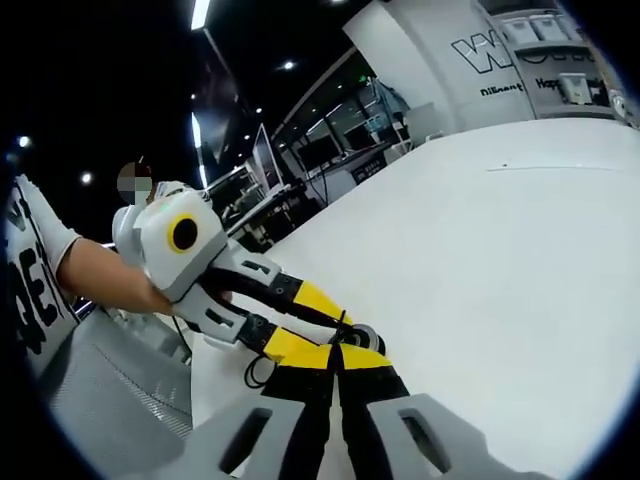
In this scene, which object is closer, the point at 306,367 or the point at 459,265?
the point at 306,367

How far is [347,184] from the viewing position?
2.040 metres

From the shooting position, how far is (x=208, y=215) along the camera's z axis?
0.143 metres

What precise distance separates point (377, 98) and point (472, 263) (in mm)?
2516

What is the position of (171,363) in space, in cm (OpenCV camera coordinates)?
(-24.4, 18.2, 22.0)

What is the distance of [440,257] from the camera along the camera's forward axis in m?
0.189

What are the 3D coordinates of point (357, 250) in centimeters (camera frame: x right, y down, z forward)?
(4.0, 0.7, 29.9)

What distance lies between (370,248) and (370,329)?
0.158 meters

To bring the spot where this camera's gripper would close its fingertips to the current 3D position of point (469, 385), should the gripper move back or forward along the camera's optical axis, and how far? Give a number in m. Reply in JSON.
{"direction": "back", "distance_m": 0.046}

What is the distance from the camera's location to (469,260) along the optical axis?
162 mm

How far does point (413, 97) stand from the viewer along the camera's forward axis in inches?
70.69

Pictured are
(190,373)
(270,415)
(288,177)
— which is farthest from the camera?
(288,177)

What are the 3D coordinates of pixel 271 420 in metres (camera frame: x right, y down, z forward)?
(-0.016, 0.049, 0.043)

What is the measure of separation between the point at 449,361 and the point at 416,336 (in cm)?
3.4

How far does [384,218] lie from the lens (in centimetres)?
34.8

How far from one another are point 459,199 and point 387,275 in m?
0.171

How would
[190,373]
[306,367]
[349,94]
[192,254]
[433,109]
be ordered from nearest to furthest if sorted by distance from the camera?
[306,367]
[192,254]
[190,373]
[433,109]
[349,94]

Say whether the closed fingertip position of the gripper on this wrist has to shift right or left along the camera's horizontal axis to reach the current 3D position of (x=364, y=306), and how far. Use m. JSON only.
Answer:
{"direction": "right", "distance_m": 0.029}

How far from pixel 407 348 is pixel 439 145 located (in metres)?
0.811

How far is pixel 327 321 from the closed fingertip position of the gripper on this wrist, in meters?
0.023

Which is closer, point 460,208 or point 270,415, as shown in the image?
point 270,415

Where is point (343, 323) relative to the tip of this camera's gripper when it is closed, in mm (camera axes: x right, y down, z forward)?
(6, -6, 18)

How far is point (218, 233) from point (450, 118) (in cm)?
241.6

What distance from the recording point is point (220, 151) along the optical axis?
2.587 ft

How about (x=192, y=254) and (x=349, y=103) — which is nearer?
(x=192, y=254)

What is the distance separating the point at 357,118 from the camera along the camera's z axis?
10.706 ft

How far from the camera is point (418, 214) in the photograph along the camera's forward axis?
0.967ft
